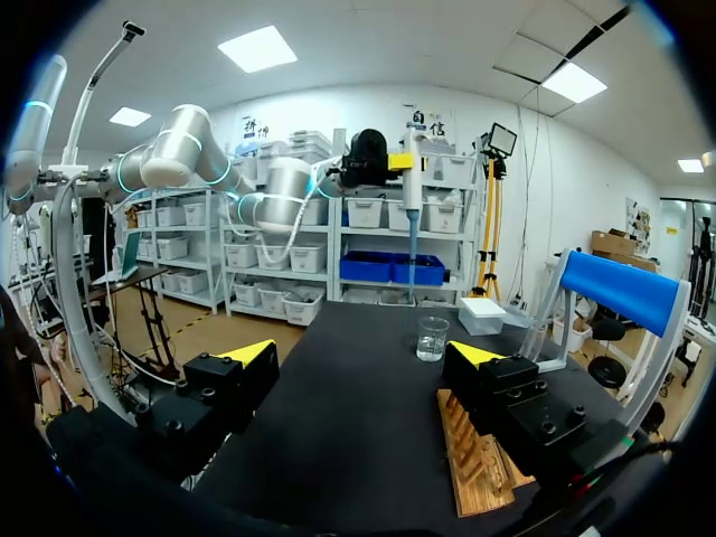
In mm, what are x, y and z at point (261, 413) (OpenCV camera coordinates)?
(-159, 237, 287)

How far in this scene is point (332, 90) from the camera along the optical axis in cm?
217.7

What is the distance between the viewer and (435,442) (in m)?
0.248

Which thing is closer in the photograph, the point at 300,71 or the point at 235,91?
the point at 300,71

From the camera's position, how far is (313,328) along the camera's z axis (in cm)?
60.4

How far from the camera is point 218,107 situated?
2339 mm

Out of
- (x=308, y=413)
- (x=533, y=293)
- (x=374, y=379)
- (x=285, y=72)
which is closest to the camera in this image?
(x=308, y=413)

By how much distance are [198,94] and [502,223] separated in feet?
13.078

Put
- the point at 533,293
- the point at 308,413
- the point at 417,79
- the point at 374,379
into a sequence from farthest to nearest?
1. the point at 533,293
2. the point at 417,79
3. the point at 374,379
4. the point at 308,413

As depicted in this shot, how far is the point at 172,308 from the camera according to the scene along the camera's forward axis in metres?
2.134

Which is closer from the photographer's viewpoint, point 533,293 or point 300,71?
point 300,71

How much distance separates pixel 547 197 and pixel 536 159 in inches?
18.68

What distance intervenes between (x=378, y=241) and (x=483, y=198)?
1.140 metres

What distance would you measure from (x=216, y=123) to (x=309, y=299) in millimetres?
2729

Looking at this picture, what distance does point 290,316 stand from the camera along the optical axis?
197.9 centimetres

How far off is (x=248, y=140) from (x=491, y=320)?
300.3cm

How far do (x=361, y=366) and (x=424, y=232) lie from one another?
1.499 meters

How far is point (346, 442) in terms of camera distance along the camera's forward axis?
0.254 m

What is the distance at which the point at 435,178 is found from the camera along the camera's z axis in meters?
1.815

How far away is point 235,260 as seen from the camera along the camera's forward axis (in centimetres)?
204.7

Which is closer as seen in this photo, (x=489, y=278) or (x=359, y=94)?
(x=489, y=278)

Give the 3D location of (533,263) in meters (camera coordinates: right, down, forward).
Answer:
(2.004, 0.025, 2.257)

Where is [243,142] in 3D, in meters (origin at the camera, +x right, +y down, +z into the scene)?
(-1.481, -1.469, 2.382)
